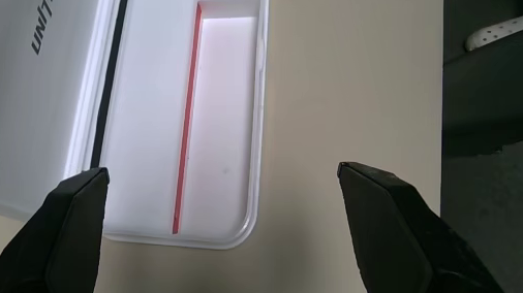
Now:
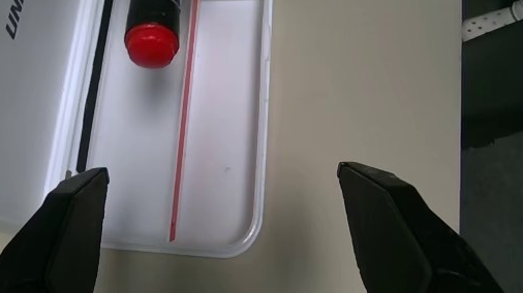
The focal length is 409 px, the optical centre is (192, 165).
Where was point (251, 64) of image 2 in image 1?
[248, 74]
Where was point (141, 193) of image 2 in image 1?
[147, 191]
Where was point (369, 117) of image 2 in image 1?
[356, 121]
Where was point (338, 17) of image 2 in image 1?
[328, 30]
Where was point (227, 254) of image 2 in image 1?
[225, 246]
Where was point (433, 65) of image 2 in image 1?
[416, 73]
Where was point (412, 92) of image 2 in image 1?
[396, 98]
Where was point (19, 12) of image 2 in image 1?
[42, 31]
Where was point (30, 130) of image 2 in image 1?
[50, 134]
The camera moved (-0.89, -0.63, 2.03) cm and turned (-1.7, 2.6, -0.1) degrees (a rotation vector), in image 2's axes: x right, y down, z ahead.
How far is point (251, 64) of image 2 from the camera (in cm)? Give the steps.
In image 1: (248, 74)
Lens distortion: small
Corrected for the turn = (248, 74) rotated by (1.7, -2.6, 0.1) degrees = (230, 62)
Shift in x = 230 - 251 = -21 px
Pixels from centre = 230 - 192 = 38 px
Depth = (focal length * move right - pixels from centre * move ahead) / shift = (409 * (-0.89) - 38 * 2.03) / (-21) = (-364.01 - 77.14) / (-21) = -441.15 / (-21) = 21.0 cm
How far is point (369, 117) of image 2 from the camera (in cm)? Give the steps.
In image 1: (356, 121)
Lens distortion: small
Corrected for the turn = (356, 121) rotated by (1.7, -2.6, 0.1) degrees = (335, 110)
Shift in x = 335 - 369 = -34 px
Pixels from centre = 335 - 192 = 143 px
Depth = (focal length * move right - pixels from centre * move ahead) / shift = (409 * (-0.89) - 143 * 2.03) / (-34) = (-364.01 - 290.29) / (-34) = -654.3 / (-34) = 19.2 cm
